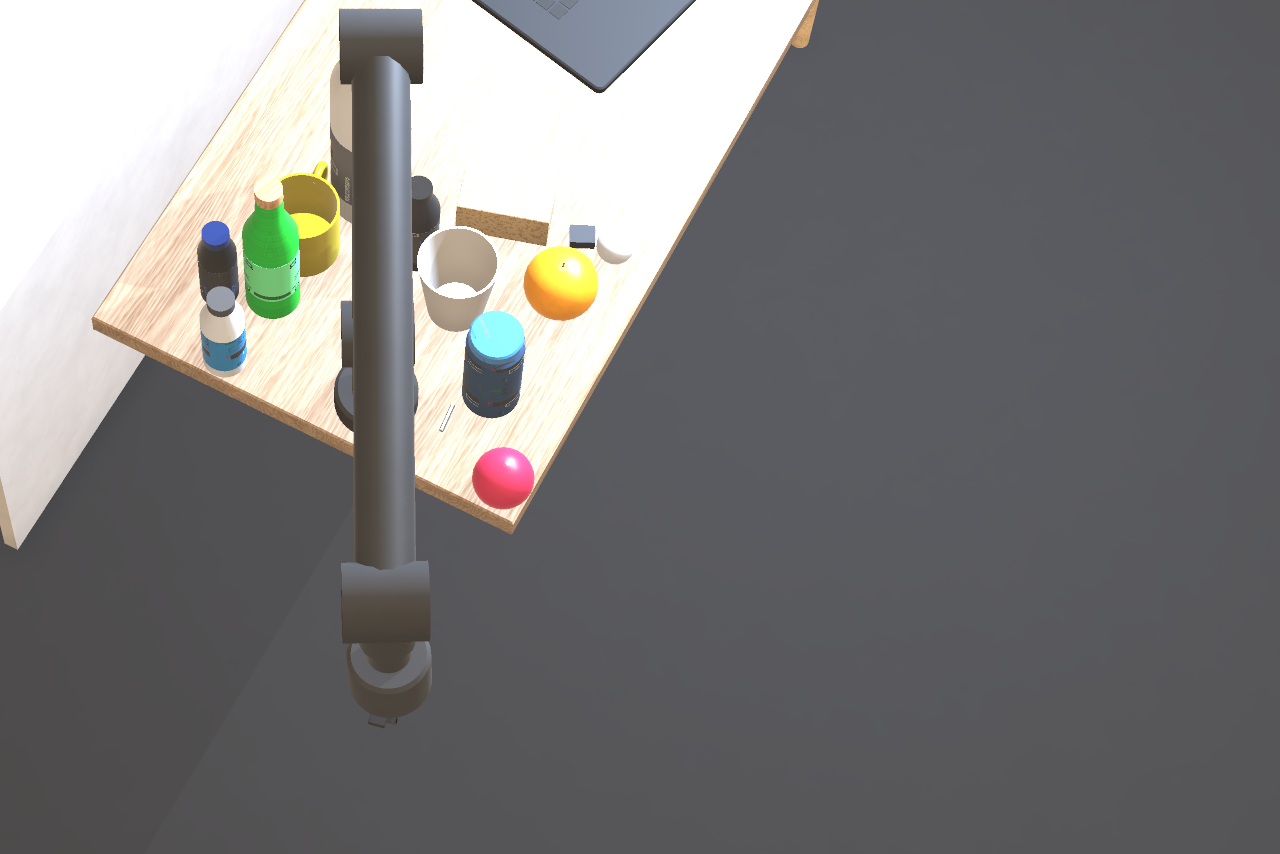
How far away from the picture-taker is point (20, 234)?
3530 millimetres

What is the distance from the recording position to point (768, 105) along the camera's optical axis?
4477 mm

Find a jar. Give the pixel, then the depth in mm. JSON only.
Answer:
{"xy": [493, 364], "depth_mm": 3201}

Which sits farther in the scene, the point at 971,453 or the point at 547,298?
the point at 971,453

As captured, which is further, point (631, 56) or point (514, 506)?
point (631, 56)

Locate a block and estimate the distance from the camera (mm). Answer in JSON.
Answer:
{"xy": [582, 236], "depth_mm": 3411}

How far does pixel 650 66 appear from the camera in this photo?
353.4 centimetres

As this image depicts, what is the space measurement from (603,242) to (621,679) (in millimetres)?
868

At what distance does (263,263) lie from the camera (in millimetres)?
3235

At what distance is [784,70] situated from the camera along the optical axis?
4507mm

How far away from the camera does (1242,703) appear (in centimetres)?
412.6

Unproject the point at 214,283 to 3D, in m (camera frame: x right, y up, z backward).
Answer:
(-0.461, 0.155, -3.299)

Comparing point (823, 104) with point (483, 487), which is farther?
point (823, 104)

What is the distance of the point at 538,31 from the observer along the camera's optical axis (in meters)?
3.527

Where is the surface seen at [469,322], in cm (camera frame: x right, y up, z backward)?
(-18.7, 11.5, -334.2)

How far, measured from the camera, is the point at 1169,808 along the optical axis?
13.288ft

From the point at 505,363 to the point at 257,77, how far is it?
1.714ft

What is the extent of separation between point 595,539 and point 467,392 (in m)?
0.892

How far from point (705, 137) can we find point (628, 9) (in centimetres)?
18.6
